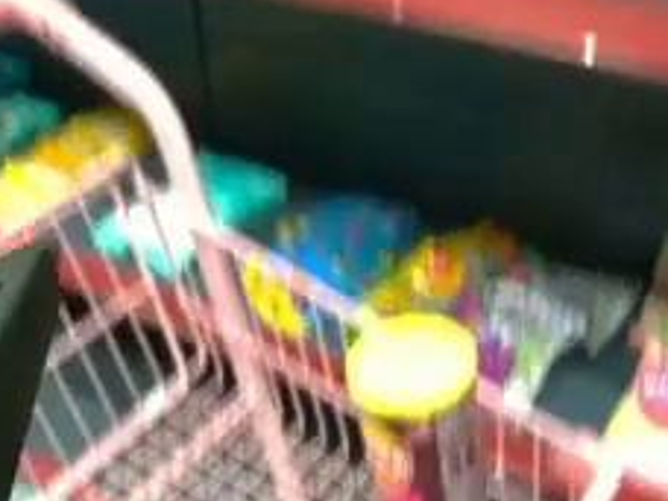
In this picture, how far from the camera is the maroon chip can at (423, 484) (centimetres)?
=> About 50.2 centimetres.
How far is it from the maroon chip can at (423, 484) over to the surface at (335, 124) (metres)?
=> About 0.721 metres.
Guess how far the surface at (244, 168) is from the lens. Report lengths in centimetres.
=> About 117.2 centimetres.
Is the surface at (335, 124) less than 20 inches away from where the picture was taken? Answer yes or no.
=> No.
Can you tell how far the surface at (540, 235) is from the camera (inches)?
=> About 42.9 inches.
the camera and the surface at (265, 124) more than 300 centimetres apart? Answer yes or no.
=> No.
